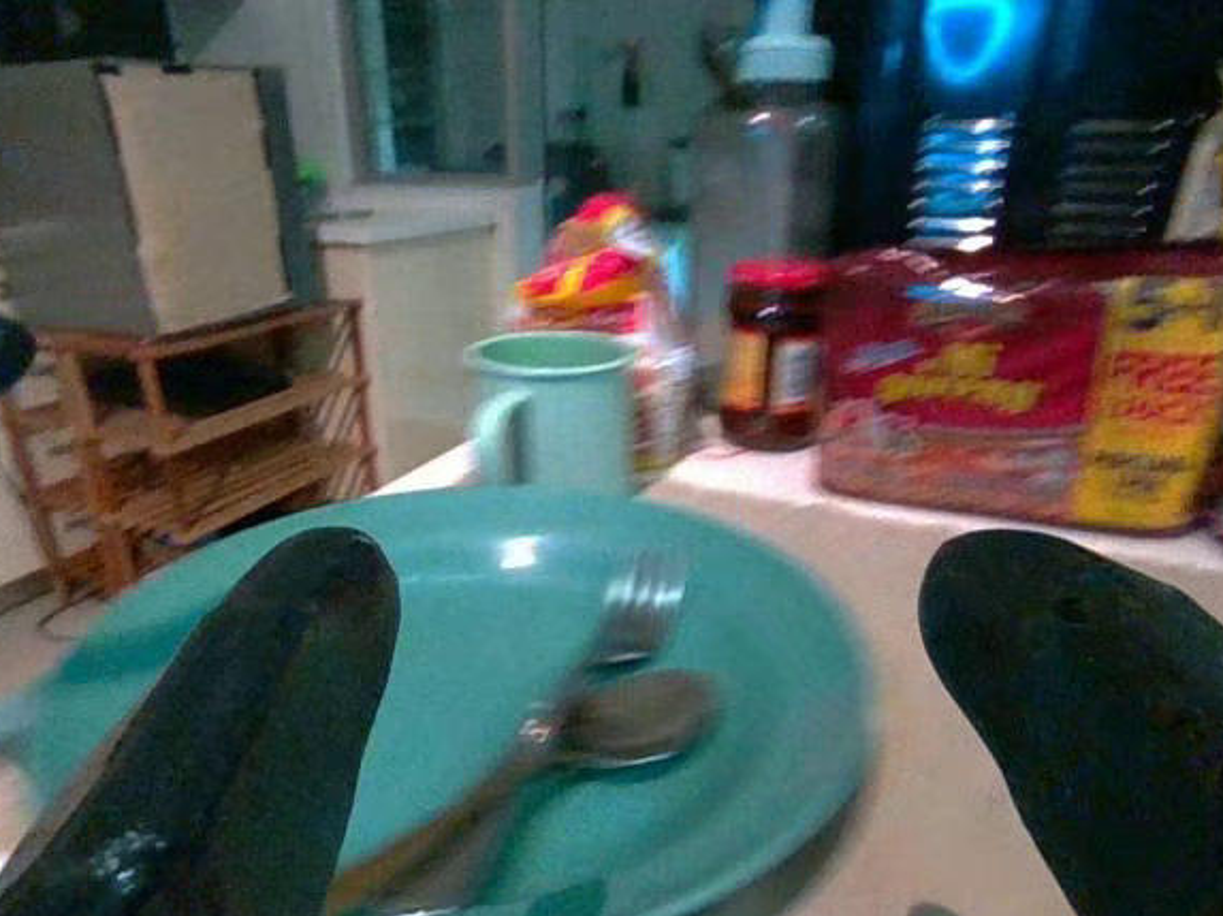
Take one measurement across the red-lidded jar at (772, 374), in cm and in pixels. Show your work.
Actual size ≈ 10.9 cm
Edges: (767, 450), (781, 258)
Size in pixels = sqrt((781 - 767)^2 + (450 - 258)^2) = 193 px
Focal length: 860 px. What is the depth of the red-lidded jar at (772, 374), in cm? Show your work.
Distance = focal length * actual size / size in pixels = 860 * 10.9 / 193 = 48.6 cm
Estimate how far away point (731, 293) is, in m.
0.499
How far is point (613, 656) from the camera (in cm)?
28.4
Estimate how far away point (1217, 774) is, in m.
0.060
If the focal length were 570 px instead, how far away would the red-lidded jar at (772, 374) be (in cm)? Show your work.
Distance = focal length * actual size / size in pixels = 570 * 10.9 / 193 = 32.2 cm
